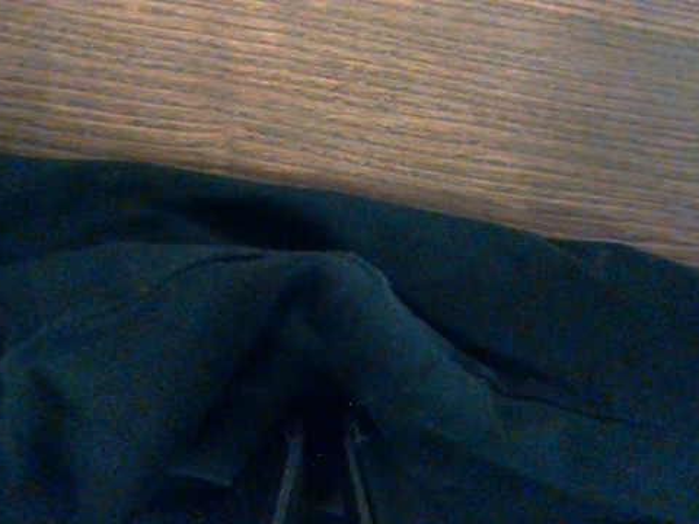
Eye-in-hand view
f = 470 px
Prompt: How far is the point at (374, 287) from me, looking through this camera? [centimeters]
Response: 10cm.

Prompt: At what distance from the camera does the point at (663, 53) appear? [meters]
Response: 0.13m.

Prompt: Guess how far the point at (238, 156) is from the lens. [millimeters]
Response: 105mm.

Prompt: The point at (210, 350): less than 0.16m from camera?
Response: Yep.

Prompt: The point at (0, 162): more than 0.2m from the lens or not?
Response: Nope.

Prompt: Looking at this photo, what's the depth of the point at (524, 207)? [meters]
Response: 0.12m.

